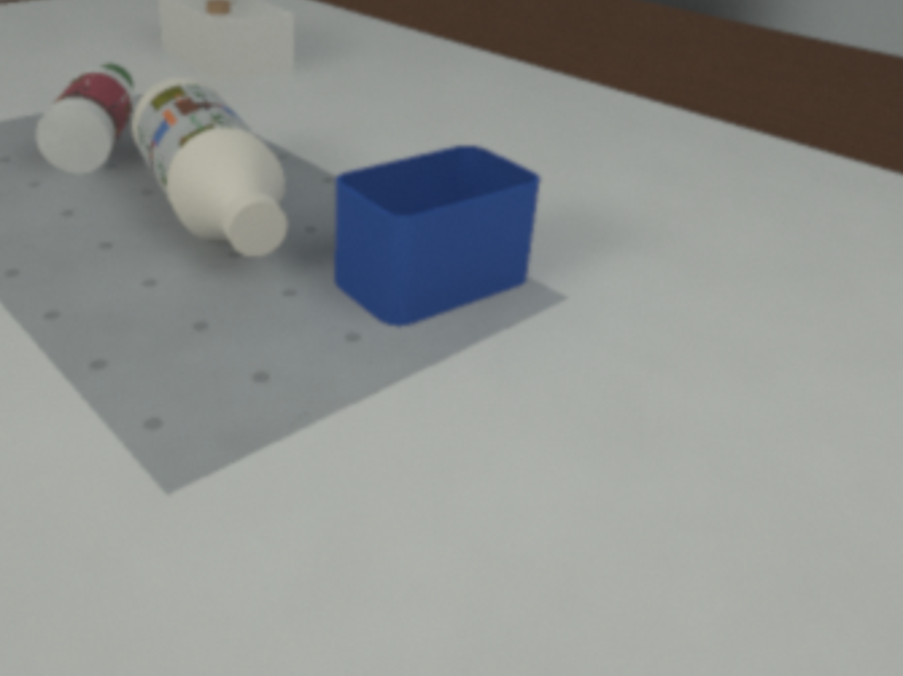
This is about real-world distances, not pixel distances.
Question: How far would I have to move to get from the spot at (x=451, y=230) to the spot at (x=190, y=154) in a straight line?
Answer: approximately 0.147 metres

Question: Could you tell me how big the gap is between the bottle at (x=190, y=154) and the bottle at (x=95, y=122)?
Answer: approximately 0.016 metres

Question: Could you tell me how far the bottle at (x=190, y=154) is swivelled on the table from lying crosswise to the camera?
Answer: approximately 61°

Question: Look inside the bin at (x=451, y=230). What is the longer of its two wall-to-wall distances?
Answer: approximately 0.089 metres

